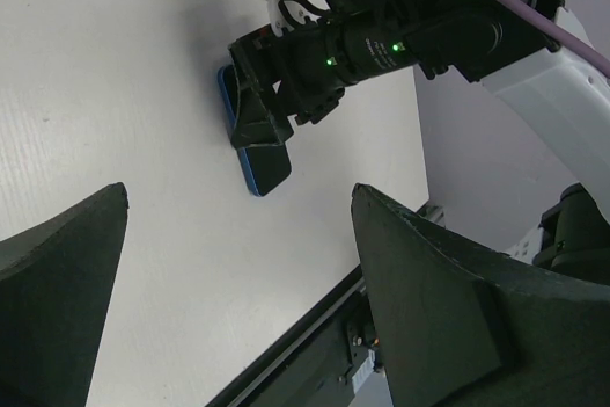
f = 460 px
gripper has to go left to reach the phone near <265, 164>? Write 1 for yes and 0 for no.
0

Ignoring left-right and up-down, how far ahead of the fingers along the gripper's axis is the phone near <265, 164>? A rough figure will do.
Approximately 8 in.

